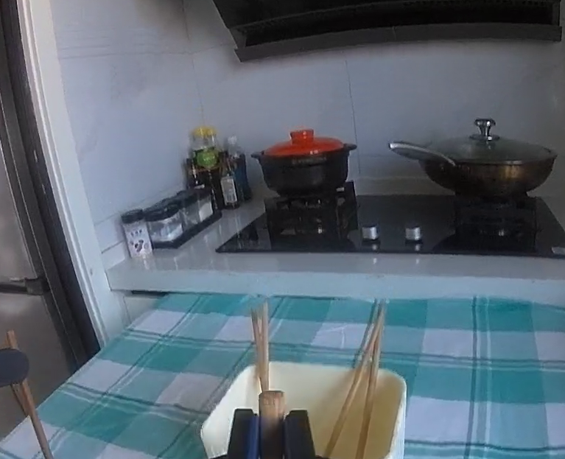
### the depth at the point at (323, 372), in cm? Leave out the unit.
41.6

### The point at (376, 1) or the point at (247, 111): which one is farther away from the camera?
point at (247, 111)

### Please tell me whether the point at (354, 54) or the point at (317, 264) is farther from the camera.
point at (354, 54)

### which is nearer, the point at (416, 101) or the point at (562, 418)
point at (562, 418)

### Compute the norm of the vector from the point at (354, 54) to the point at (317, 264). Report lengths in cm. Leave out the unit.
68.6

